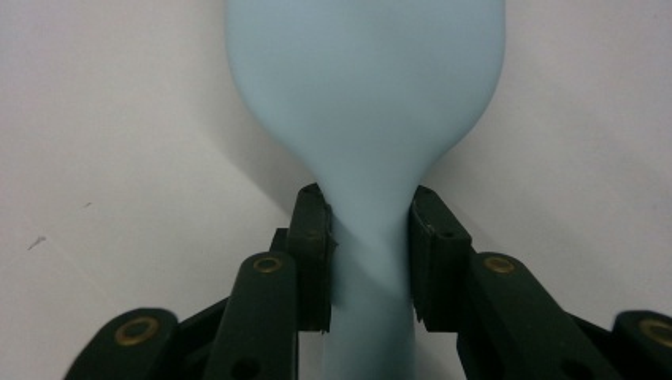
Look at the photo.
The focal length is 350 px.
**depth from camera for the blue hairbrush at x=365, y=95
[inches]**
approx. 2.8 in

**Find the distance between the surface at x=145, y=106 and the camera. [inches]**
approx. 4.5 in

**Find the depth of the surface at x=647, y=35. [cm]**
approx. 12.5 cm

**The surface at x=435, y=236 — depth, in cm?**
approx. 6.9 cm

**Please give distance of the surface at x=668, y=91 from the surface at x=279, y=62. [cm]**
approx. 14.1 cm

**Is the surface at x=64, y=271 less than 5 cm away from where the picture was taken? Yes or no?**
no

